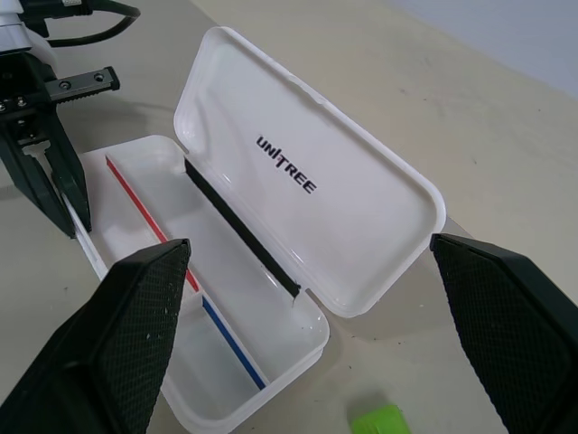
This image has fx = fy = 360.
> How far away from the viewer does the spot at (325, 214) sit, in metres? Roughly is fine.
0.20 m
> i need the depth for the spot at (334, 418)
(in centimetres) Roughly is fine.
18 cm
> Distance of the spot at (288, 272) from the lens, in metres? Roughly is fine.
0.21 m
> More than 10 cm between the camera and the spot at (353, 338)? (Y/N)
Y
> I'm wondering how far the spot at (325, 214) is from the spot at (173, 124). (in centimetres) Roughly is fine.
15 cm
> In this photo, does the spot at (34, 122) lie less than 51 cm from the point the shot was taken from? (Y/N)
Y
